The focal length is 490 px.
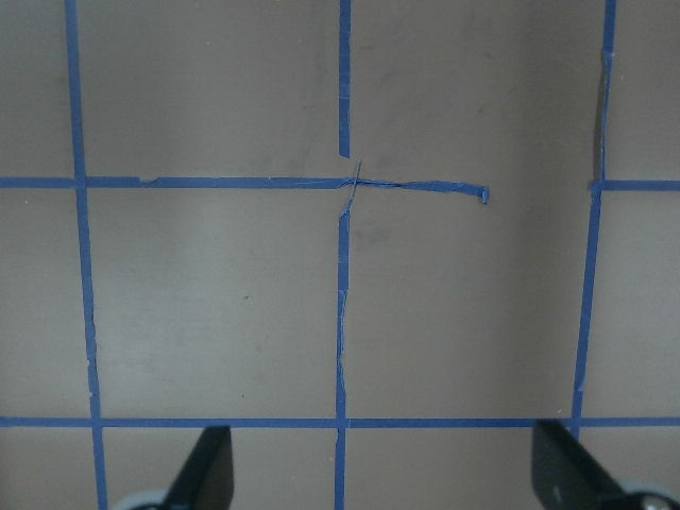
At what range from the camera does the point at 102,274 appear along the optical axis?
0.47 m

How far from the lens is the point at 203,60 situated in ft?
1.44

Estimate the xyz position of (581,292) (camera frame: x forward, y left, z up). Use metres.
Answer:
(0.476, -0.232, -0.034)

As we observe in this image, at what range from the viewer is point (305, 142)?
1.479ft

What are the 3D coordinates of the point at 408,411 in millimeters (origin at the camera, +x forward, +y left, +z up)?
(493, -67, -154)

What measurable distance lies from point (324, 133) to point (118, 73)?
0.626 feet

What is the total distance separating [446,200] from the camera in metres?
0.46

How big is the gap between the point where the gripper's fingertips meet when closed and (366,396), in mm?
339

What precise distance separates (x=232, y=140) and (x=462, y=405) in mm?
339

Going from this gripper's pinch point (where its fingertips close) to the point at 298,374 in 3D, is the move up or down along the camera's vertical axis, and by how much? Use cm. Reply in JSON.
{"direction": "down", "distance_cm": 5.8}

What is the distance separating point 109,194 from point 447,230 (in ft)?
1.04

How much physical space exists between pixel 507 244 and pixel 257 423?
0.984ft

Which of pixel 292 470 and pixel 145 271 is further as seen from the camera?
pixel 292 470

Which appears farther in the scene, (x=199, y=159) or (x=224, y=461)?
(x=199, y=159)

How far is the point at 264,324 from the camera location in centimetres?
47.7

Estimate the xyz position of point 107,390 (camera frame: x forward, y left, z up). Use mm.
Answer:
(485, 230, -131)

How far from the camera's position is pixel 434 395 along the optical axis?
1.609 ft

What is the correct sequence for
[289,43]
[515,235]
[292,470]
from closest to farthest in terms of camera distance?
[289,43] → [515,235] → [292,470]

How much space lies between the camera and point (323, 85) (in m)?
0.44

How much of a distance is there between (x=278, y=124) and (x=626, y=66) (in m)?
0.32

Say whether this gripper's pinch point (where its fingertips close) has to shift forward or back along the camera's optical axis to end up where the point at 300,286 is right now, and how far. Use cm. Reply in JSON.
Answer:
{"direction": "forward", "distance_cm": 31.1}

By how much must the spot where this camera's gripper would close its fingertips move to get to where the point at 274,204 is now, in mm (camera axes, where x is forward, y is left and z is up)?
(299, 74, 107)

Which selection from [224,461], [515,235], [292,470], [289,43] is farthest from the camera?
[292,470]

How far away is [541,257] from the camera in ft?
1.54

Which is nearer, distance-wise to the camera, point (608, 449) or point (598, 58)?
point (598, 58)

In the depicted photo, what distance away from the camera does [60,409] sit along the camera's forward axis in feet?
1.60

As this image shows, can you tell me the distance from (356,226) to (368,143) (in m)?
0.08
